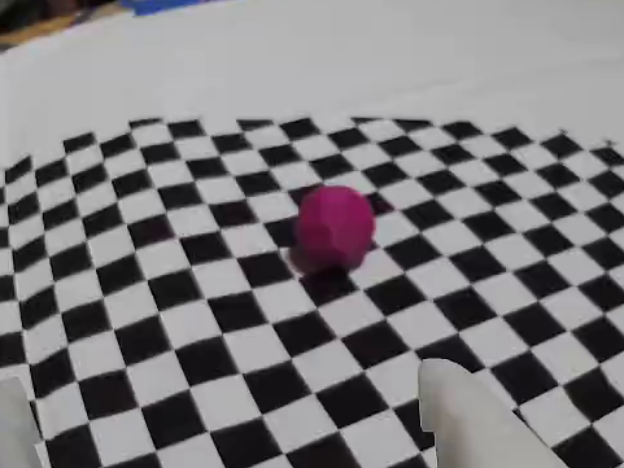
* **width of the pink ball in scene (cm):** 3.1
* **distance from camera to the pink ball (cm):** 28.2
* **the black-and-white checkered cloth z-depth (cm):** 24.6
